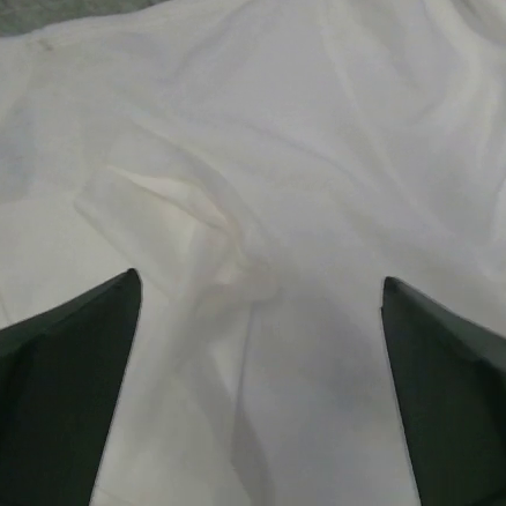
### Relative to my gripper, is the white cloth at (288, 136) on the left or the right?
Right

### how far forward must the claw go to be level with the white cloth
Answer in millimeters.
129mm

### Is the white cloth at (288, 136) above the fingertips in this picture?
Yes

